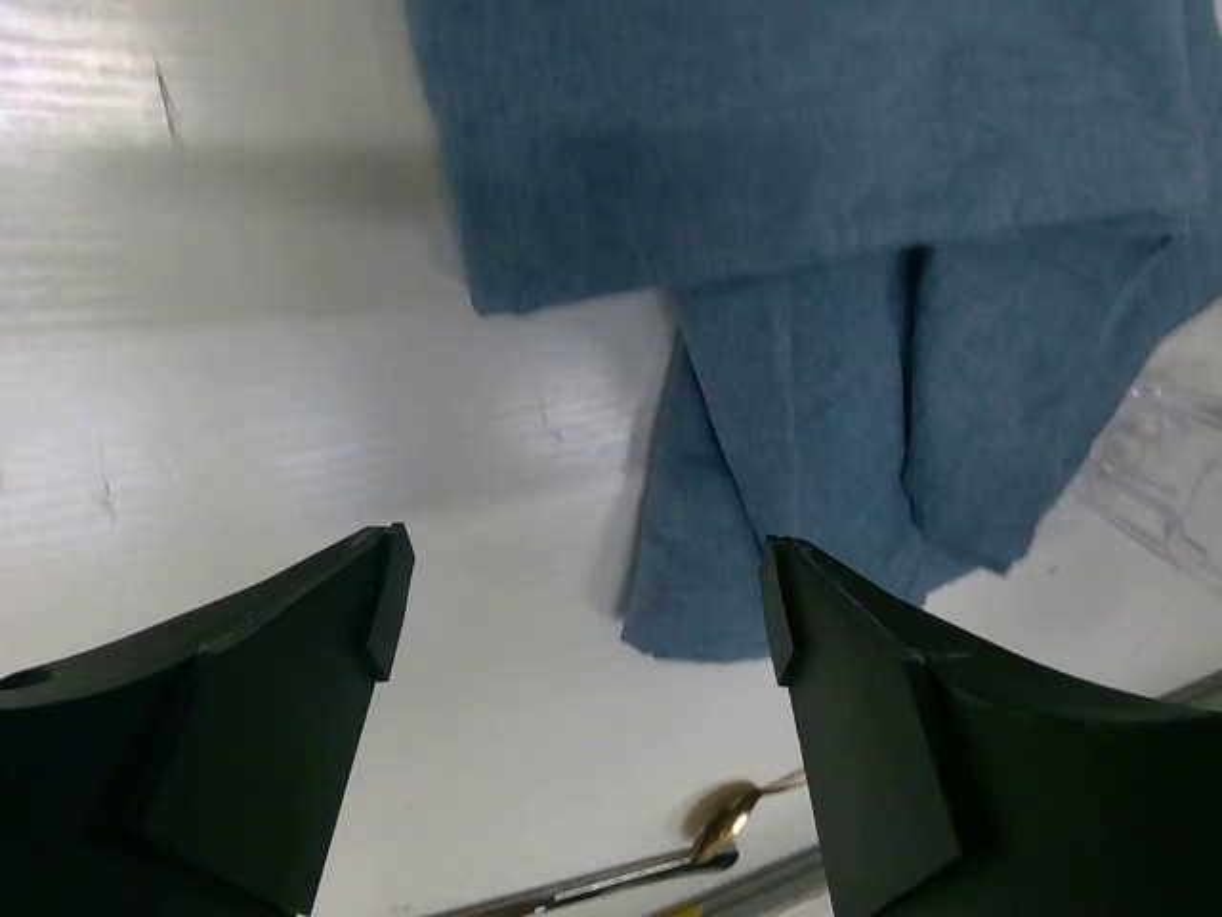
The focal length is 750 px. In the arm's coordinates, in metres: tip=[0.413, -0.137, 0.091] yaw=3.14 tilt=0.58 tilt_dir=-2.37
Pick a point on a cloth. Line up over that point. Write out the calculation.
Cloth: pixel (927, 224)
Where the gripper would land: (481, 416)
Error right in the picture ≈ 0.110 m
Error up in the picture ≈ 0.050 m
Picture right, in the arm's axes = (cos(yaw), sin(yaw)) = (cos(3.14), sin(3.14)) = (-1.000, 0.002)
Picture up, in the arm's axes = (-sin(yaw), cos(yaw)) = (-0.002, -1.000)
Move = error right · picture right + error up · picture up = 0.110 · (-1.000, 0.002) + 0.050 · (-0.002, -1.000) = (-0.110, -0.050) m
New position = tip + move = (0.413, -0.137) + (-0.110, -0.050) = (0.303, -0.187) m
Length of the move = √((-0.110)² + (-0.050)²) = 0.121 m
Lined up to begin with (within 0.02 m)? 0.121 ≥ 0.02, so no
